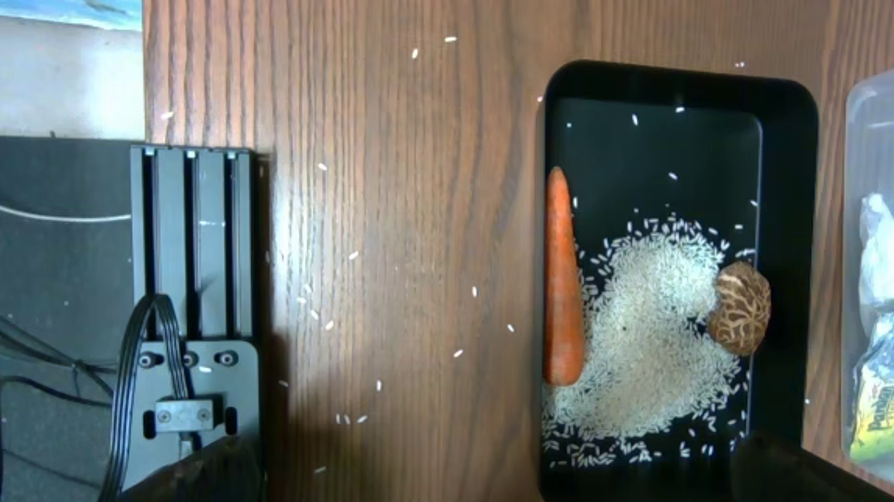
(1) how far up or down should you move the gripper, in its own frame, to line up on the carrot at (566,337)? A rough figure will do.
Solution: down: 0.10 metres
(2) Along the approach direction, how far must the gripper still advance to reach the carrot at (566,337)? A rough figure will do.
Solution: 0.19 metres
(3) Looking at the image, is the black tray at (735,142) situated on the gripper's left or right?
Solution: right
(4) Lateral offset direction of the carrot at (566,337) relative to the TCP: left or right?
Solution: right
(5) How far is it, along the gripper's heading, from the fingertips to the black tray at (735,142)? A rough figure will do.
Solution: 0.29 metres
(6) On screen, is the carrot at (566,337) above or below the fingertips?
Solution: above
